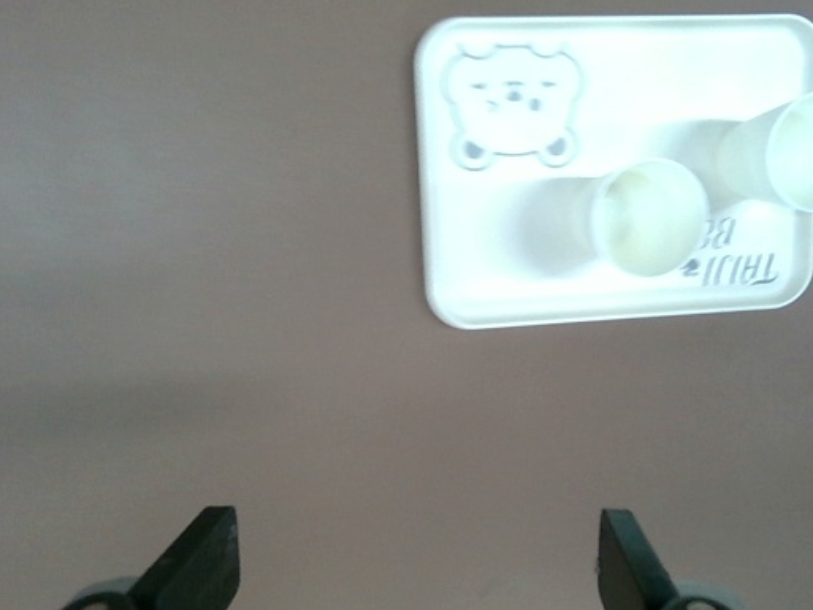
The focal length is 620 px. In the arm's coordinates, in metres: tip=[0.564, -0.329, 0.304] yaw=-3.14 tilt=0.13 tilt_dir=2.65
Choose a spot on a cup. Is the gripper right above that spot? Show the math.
Cup: pixel (802, 156)
Going straight down, the gripper lands at: (396, 331)
Error right in the picture ≈ 0.294 m
Error up in the picture ≈ 0.126 m
Picture right, in the arm's axes = (cos(yaw), sin(yaw)) = (cos(-3.14), sin(-3.14)) = (-1.000, -0.002)
Picture up, in the arm's axes = (-sin(yaw), cos(yaw)) = (0.002, -1.000)
Move = error right * picture right + error up * picture up = 0.294 * (-1.000, -0.002) + 0.126 * (0.002, -1.000) = (-0.294, -0.127) m
Goal = tip + move = (0.564, -0.329) + (-0.294, -0.127) = (0.270, -0.456) m
Length of the move = sqrt((-0.294)^2 + (-0.127)^2) = 0.320 m
Lined up (within 0.02 m)? 0.320 >= 0.02, so no
